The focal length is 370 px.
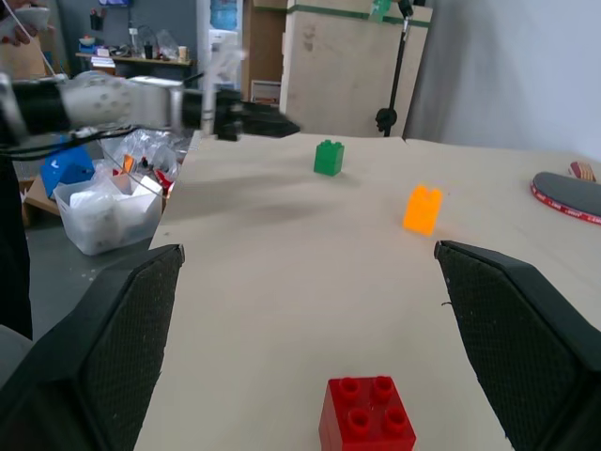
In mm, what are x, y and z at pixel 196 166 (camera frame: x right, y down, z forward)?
(-132, -78, 505)

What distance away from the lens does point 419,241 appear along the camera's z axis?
0.38m

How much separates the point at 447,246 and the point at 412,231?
0.31 meters

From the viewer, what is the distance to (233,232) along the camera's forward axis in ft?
1.18

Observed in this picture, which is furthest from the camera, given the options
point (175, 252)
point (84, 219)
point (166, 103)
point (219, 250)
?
point (84, 219)

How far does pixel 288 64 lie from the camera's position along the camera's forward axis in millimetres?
1242

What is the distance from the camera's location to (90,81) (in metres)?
0.38

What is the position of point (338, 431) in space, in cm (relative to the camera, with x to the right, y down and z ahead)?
(1.8, 8.6, 15.2)

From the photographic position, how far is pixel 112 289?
2.74 inches

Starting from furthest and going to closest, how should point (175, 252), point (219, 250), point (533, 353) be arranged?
point (219, 250) → point (175, 252) → point (533, 353)

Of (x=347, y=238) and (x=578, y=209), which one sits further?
(x=578, y=209)

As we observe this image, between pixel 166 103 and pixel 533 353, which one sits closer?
pixel 533 353

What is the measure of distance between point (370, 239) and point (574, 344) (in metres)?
0.32

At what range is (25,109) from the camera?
1.162 feet

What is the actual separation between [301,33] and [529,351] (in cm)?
131.2

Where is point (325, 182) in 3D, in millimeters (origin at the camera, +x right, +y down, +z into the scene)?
(42, -56, 503)

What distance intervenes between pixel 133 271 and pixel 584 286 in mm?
397

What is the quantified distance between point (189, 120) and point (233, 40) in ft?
0.33

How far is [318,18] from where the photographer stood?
1.20 metres

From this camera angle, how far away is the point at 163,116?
412mm

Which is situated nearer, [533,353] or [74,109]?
[533,353]

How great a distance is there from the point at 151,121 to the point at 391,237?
289 mm

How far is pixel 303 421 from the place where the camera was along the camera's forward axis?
193mm
